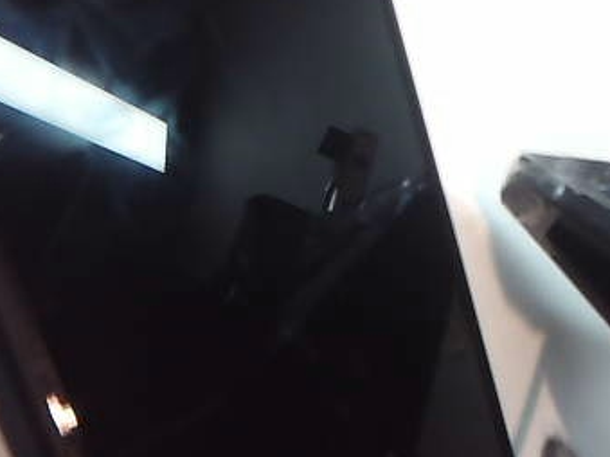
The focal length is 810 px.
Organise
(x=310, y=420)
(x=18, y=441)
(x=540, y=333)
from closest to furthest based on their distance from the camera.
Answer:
(x=18, y=441) → (x=310, y=420) → (x=540, y=333)

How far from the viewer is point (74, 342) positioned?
100mm

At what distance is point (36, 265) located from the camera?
96 mm

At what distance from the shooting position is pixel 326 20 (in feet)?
0.398

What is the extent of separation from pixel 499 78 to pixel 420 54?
25 mm

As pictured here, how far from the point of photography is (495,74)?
16.2cm

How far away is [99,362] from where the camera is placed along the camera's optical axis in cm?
10.2

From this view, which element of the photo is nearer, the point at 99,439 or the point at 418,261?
the point at 99,439

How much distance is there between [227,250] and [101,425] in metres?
0.026

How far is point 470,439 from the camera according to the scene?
150 mm

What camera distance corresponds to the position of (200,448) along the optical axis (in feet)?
0.366

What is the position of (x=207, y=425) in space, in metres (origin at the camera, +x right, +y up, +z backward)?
(-0.012, -0.025, -0.112)

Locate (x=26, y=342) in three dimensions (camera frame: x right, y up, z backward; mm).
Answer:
(-30, -12, -97)

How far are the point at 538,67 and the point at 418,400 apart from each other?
0.079m

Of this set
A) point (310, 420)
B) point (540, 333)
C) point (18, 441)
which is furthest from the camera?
point (540, 333)

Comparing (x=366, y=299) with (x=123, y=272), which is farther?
(x=366, y=299)

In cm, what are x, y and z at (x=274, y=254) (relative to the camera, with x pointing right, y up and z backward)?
(-0.4, -0.4, -11.7)

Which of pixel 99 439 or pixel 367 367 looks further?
pixel 367 367

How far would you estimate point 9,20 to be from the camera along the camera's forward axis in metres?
0.091

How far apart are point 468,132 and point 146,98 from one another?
0.248 feet

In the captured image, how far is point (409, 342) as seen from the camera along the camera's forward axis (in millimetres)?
138

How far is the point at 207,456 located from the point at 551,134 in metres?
0.105

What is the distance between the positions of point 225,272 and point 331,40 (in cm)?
3.8
